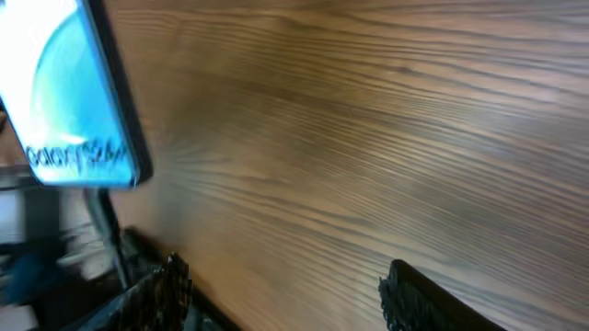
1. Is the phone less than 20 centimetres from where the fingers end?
Yes.
